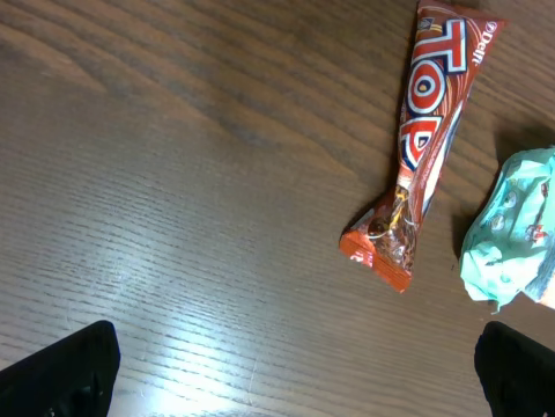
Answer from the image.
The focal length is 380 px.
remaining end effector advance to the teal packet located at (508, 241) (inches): 5.4
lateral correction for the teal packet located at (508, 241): right
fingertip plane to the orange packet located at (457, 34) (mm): 167
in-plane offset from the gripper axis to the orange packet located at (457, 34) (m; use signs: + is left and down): -0.093, -0.068
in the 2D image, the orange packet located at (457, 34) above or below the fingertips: above
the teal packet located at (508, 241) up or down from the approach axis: down
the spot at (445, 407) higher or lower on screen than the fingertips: lower
